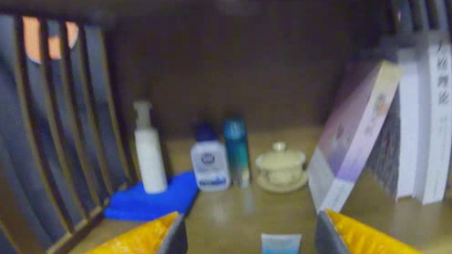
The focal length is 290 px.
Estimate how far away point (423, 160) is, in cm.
34.1
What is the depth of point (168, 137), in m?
0.524
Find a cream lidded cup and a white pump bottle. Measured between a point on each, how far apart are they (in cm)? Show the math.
Cream lidded cup: pixel (282, 167), depth: about 44.3 cm
White pump bottle: pixel (149, 149), depth: about 47.8 cm
Offset in the image plane: about 22.4 cm
Depth offset = 47.8 - 44.3 = 3.5 cm
Distance = sqrt(offset in the image plane^2 + depth offset^2) = sqrt(22.4^2 + 3.5^2) = 22.7 cm
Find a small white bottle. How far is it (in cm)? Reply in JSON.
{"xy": [210, 158], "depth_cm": 48.0}
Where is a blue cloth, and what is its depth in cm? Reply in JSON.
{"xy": [148, 200], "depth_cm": 41.0}
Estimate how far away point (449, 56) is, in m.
0.305
